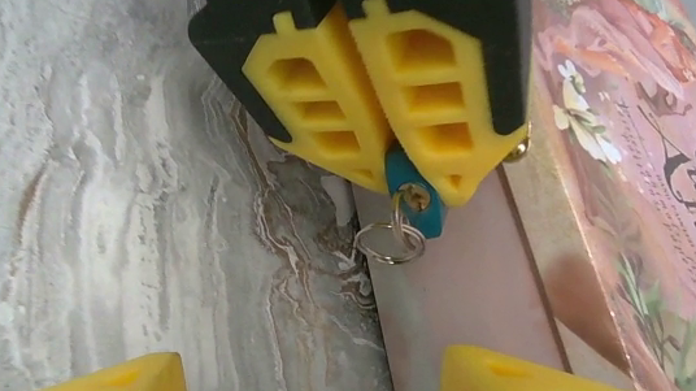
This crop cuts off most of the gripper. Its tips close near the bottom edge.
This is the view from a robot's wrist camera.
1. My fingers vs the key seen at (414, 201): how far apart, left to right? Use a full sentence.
The left/right gap between the gripper fingers and the key seen at (414, 201) measures 24 millimeters right.
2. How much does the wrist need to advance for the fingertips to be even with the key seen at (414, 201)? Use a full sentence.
The along-axis distance from the fingertips to the key seen at (414, 201) works out to 35 millimeters.
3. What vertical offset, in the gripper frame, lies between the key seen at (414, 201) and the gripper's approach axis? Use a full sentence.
Aligning the fingers with the key seen at (414, 201), as seen in the wrist camera, takes a vertical move of 17 millimeters up.
